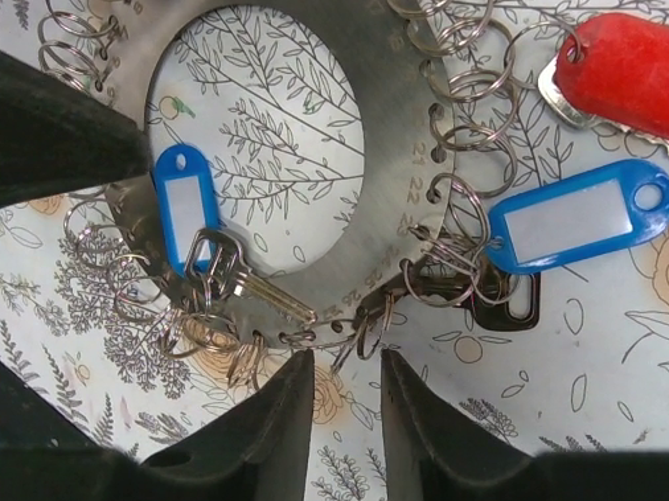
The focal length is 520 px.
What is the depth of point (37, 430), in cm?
28.8
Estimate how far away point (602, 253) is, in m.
0.14
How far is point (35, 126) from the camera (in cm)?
9.3
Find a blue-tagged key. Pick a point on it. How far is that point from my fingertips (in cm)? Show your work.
Where the fingertips would meet: at (346, 360), depth ≈ 14.9 cm
Blue-tagged key: at (612, 208), depth ≈ 13.5 cm
Ahead = object depth - fingertip depth = 13.5 - 14.9 = -1.4 cm
Right of the fingertips ≈ 7.0 cm
Down from the fingertips ≈ -4.2 cm
Straight-line distance = sqrt(ahead^2 + right^2 + down^2) = sqrt((-1.4)^2 + 7.0^2 + (-4.2)^2) = 8.3 cm
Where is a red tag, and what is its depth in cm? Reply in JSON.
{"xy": [657, 79], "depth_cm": 11.8}
